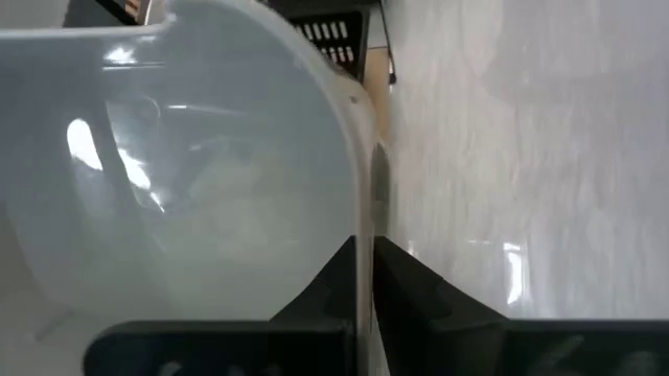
| greater camera distance (point (466, 130), point (484, 310)) | point (466, 130) |
| point (498, 181) depth | 26.9 centimetres |
| 3D distance between point (411, 114) and point (484, 310) | 26.0 centimetres |
| point (468, 60) camera depth | 29.9 centimetres |
| point (390, 138) z-depth | 30.2 centimetres |
| camera range to point (484, 226) | 26.4 centimetres |
| point-to-point distance point (484, 226)–point (468, 60) | 14.8 centimetres |
